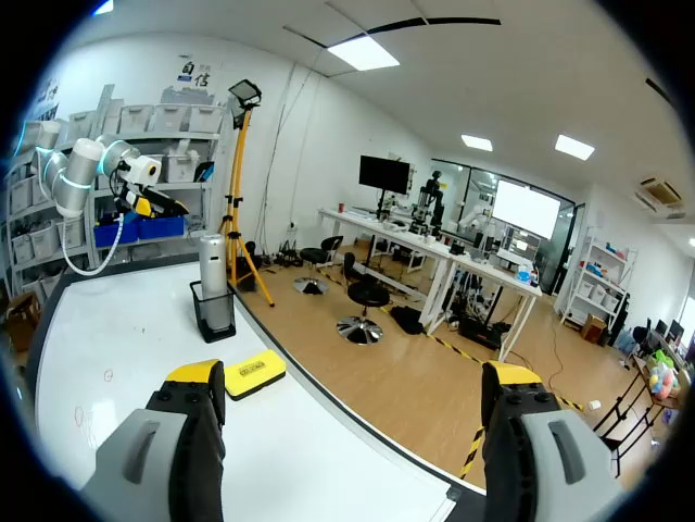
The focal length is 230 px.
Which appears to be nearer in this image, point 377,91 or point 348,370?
point 348,370

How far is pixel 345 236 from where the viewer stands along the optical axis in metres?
4.116

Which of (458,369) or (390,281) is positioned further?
(390,281)

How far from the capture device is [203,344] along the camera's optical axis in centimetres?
35.0

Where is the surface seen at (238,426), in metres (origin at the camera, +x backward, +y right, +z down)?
(-0.227, -0.157, 0.220)

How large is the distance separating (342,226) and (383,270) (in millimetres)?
1209

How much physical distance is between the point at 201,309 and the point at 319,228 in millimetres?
2768

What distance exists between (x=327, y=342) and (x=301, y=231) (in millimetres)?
1929

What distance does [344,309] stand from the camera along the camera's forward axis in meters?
2.101

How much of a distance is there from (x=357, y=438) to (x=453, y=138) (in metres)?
5.141

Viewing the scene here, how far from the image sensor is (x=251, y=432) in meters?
0.227

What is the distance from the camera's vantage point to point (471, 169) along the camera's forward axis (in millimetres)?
4807

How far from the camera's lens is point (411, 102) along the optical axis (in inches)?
113.80

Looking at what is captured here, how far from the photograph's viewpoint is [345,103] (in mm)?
2832

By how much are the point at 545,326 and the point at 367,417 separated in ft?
9.837

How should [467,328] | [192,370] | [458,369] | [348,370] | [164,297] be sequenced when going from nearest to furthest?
[192,370], [164,297], [348,370], [458,369], [467,328]

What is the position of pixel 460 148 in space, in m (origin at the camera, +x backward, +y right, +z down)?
(-4.425, 2.520, -2.746)

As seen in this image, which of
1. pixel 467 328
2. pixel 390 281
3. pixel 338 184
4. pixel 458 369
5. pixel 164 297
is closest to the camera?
pixel 164 297

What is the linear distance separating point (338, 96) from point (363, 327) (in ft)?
10.207

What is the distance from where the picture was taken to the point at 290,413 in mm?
276

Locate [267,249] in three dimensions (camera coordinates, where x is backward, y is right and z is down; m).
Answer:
(-2.808, -1.101, -0.212)

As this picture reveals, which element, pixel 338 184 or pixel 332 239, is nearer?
pixel 332 239

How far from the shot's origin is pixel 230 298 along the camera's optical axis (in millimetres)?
371
